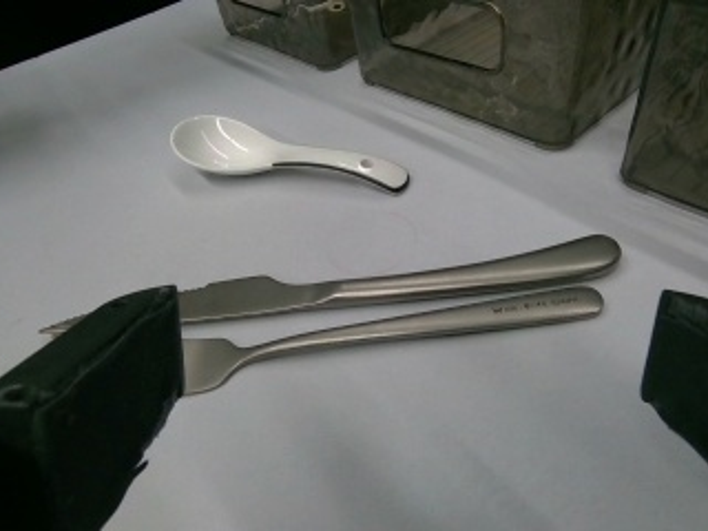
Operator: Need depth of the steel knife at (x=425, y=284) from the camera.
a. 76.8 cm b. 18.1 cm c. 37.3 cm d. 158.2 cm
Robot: b. 18.1 cm
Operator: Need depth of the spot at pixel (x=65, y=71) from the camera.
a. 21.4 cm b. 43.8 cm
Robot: b. 43.8 cm
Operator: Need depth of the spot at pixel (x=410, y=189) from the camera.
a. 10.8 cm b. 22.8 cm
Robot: b. 22.8 cm
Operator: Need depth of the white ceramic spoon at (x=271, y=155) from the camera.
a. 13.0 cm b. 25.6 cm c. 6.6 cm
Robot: b. 25.6 cm
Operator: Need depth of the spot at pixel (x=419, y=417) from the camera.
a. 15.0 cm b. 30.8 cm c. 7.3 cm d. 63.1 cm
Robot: a. 15.0 cm
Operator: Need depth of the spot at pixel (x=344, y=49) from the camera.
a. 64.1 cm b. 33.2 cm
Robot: b. 33.2 cm
